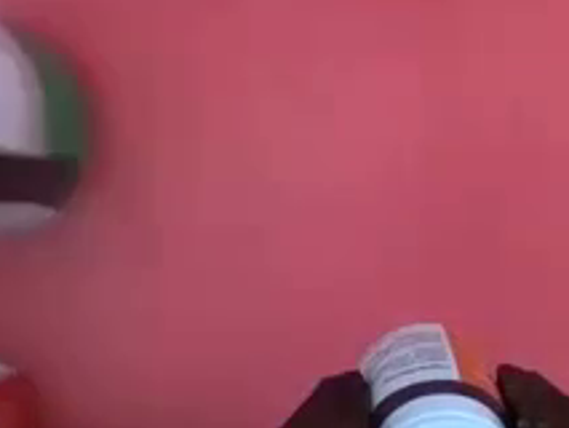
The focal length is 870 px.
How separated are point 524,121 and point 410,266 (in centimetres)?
3.0

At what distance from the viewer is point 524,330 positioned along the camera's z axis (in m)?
0.137

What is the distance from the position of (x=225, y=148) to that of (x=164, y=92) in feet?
0.046

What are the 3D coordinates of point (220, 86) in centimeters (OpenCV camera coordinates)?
(-1.0, -2.1, 14.6)

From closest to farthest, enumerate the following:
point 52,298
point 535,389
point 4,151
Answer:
point 535,389
point 4,151
point 52,298

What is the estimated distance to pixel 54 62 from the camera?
145 mm

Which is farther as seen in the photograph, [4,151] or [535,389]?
[4,151]

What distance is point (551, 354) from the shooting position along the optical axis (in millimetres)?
136

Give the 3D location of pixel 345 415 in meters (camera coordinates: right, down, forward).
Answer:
(0.007, 0.021, 0.089)

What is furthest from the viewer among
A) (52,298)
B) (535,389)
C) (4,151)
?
(52,298)

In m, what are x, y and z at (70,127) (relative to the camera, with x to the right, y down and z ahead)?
(-0.034, -0.014, 0.144)

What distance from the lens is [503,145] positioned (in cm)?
13.8

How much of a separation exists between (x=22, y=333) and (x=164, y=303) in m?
0.026

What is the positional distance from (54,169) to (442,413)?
80 mm

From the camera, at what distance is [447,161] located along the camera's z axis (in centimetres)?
13.9

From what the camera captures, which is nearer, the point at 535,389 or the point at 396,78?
the point at 535,389

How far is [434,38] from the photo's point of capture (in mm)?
140

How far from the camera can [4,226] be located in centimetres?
13.9

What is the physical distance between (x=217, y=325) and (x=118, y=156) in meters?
0.033

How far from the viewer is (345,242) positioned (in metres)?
0.142

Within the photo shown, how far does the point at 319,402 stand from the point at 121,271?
0.063 metres

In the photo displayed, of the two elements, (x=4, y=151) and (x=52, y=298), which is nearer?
(x=4, y=151)

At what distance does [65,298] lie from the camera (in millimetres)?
151
